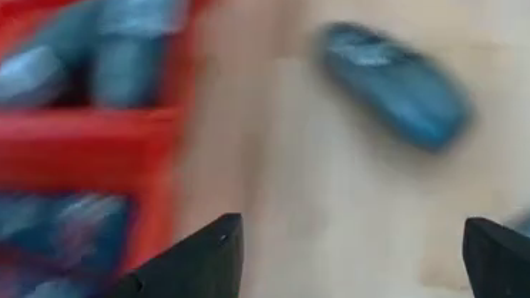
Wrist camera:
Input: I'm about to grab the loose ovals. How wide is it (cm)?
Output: Roughly 4.2cm
